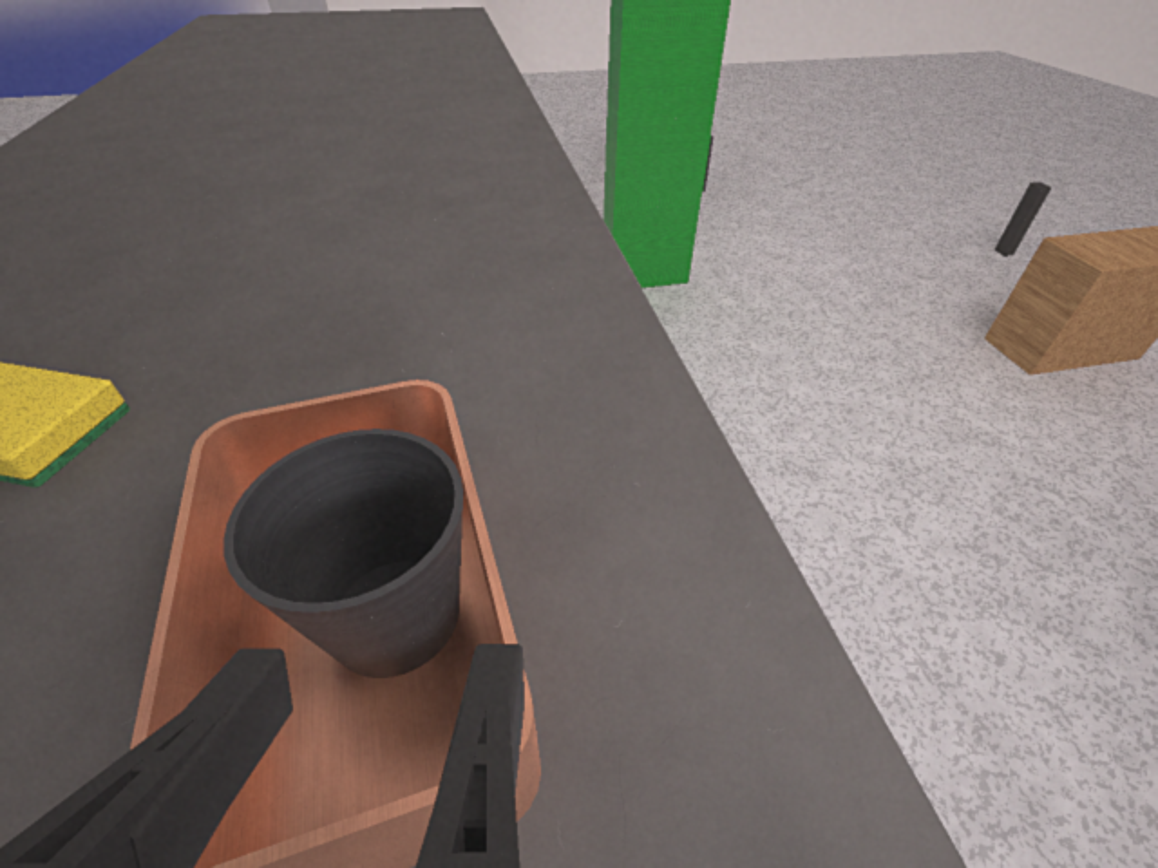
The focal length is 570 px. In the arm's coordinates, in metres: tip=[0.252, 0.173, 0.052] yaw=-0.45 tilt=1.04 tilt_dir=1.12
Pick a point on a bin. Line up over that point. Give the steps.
Bin: at (337, 707)
Going straight down, the gripper lands at: (480, 851)
Gap right in the image ≈ -0.062 m
Gap up in the image ≈ 0.047 m
Image right, in the arm's axes = (cos(yaw), sin(yaw)) = (cos(-0.45), sin(-0.45)) = (0.900, -0.435)
Image up, in the arm's axes = (-sin(yaw), cos(yaw)) = (0.435, 0.900)
Move = gap right · image right + gap up · image up = -0.062 · (0.900, -0.435) + 0.047 · (0.435, 0.900) = (-0.035, 0.069) m
New position = tip + move = (0.252, 0.173) + (-0.035, 0.069) = (0.217, 0.242) m
Length of the move = √((-0.035)² + 0.069²) = 0.077 m
Lined up to begin with (within 0.02 m)? 0.077 ≥ 0.02, so no
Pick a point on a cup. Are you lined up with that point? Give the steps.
Cup: at (355, 545)
Going straight down, the gripper lands at: (480, 851)
Gap right in the image ≈ -0.065 m
Gap up in the image ≈ 0.109 m
Image right, in the arm's axes = (cos(yaw), sin(yaw)) = (cos(-0.45), sin(-0.45)) = (0.900, -0.435)
Image up, in the arm's axes = (-sin(yaw), cos(yaw)) = (0.435, 0.900)
Move = gap right · image right + gap up · image up = -0.065 · (0.900, -0.435) + 0.109 · (0.435, 0.900) = (-0.011, 0.126) m
New position = tip + move = (0.252, 0.173) + (-0.011, 0.126) = (0.241, 0.299) m
Length of the move = √((-0.011)² + 0.126²) = 0.126 m
Lined up (within 0.02 m)? 0.126 ≥ 0.02, so no
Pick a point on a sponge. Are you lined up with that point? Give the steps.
Sponge: at (49, 420)
Going straight down, the gripper lands at: (480, 851)
Gap right in the image ≈ -0.255 m
Gap up in the image ≈ 0.194 m
Image right, in the arm's axes = (cos(yaw), sin(yaw)) = (cos(-0.45), sin(-0.45)) = (0.900, -0.435)
Image up, in the arm's axes = (-sin(yaw), cos(yaw)) = (0.435, 0.900)
Move = gap right · image right + gap up · image up = -0.255 · (0.900, -0.435) + 0.194 · (0.435, 0.900) = (-0.145, 0.286) m
New position = tip + move = (0.252, 0.173) + (-0.145, 0.286) = (0.107, 0.459) m
Length of the move = √((-0.145)² + 0.286²) = 0.321 m
Lined up (within 0.02 m)? 0.321 ≥ 0.02, so no
